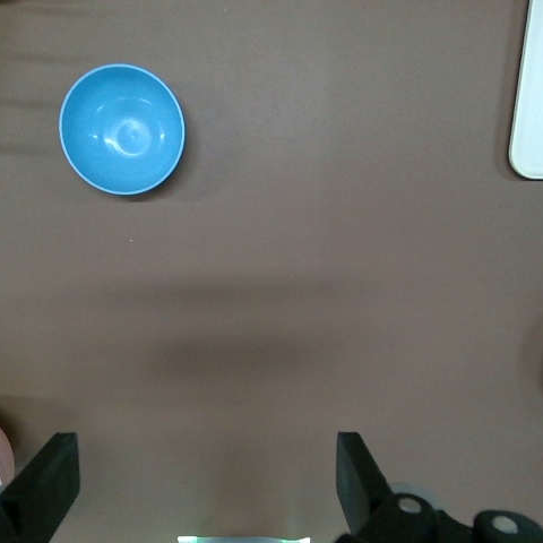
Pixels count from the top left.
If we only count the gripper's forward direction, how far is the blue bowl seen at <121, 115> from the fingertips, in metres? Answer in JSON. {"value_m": 0.350}
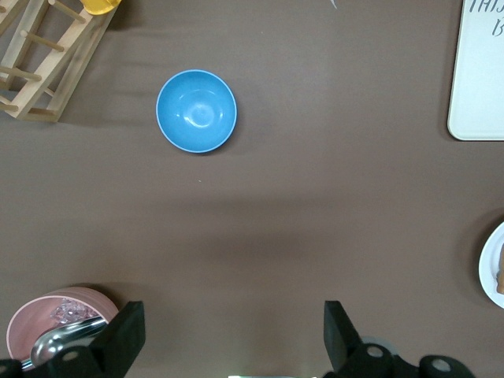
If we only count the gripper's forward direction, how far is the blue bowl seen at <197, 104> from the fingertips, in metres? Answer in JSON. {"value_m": 0.389}
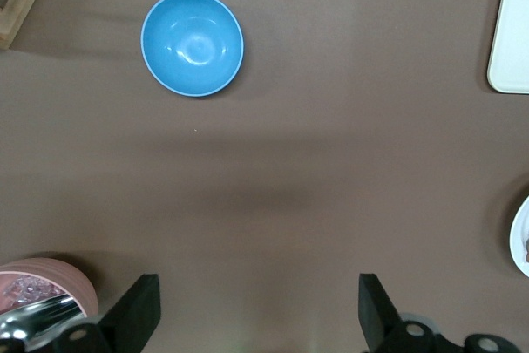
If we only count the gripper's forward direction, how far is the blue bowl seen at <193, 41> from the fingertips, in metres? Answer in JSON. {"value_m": 0.331}
